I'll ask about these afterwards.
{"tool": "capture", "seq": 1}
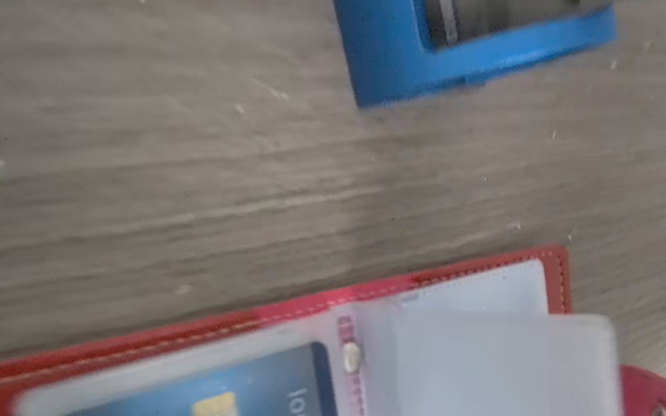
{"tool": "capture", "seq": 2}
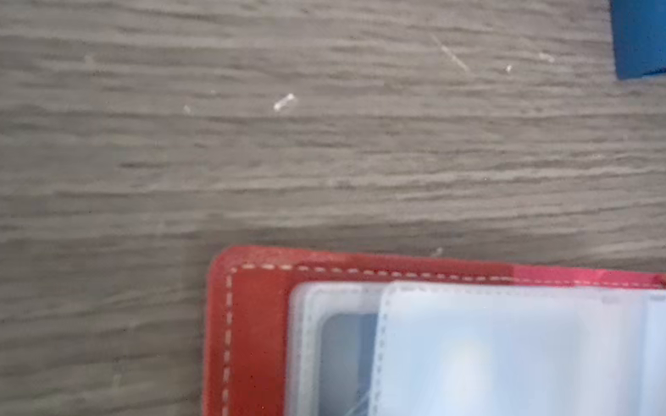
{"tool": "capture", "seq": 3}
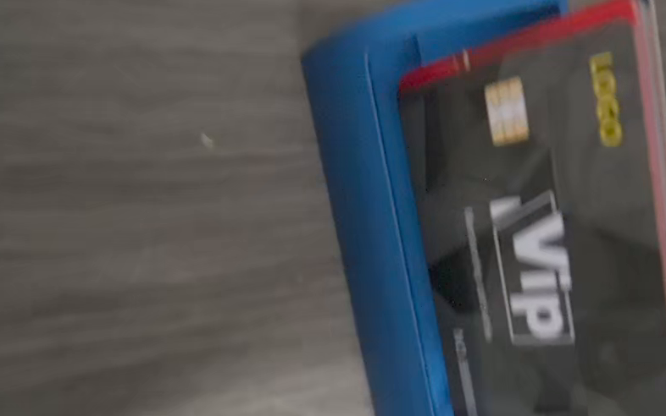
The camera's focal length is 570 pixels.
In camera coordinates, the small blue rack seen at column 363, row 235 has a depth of 13.7 cm.
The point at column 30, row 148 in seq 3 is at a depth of 12.4 cm.
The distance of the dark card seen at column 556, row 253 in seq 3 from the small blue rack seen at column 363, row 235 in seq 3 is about 4.5 cm.
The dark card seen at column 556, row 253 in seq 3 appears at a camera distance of 11.4 cm.
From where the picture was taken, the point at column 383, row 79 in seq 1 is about 13.6 cm away.
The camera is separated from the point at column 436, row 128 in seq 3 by 12.9 cm.
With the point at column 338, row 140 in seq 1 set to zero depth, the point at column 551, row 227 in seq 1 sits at 3.4 cm.
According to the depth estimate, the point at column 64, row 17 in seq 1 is 11.7 cm from the camera.
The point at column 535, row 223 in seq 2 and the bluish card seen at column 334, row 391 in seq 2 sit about 5.5 cm from each other.
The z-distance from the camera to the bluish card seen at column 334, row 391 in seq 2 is 9.8 cm.
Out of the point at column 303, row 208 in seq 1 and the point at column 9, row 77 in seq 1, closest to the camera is the point at column 9, row 77 in seq 1.
